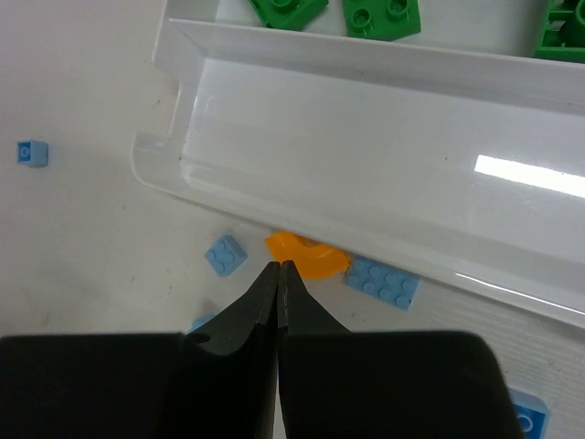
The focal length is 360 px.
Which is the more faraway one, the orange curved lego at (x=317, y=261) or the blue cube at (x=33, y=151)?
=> the blue cube
